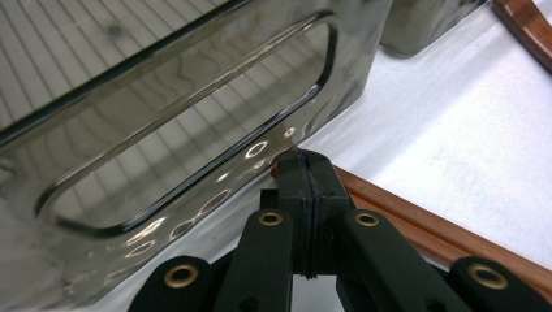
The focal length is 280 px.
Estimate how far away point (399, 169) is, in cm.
12.0
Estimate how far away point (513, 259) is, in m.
0.086
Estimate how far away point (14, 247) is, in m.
0.058
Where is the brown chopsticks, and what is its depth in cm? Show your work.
Location: (443, 228)
Edge pixels: (432, 258), (449, 222)
Apparent size = √((449 − 432)² + (258 − 222)²) = 40 px
True size ≈ 1.3 cm
Distance from the camera = focal length × true size / apparent size = 280 × 1.3 / 40 = 9.1 cm
